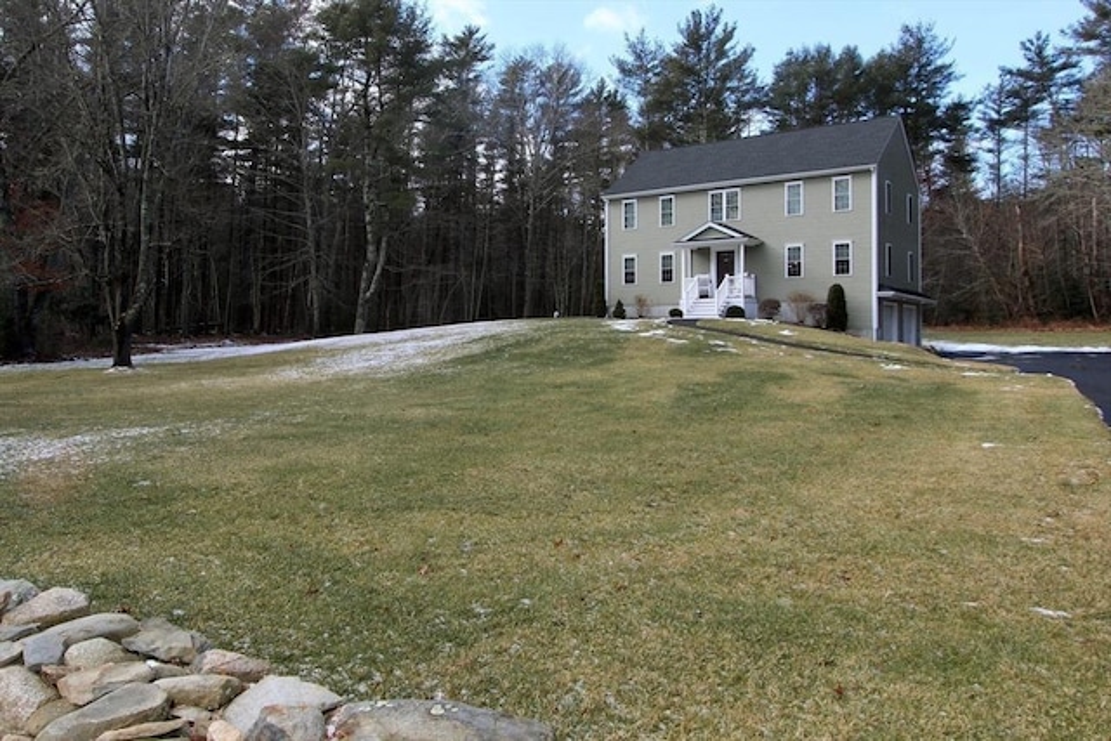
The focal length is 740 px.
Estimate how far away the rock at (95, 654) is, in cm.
293.0
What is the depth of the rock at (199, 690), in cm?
265.4
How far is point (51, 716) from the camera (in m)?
2.547
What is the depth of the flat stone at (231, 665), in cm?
288.6
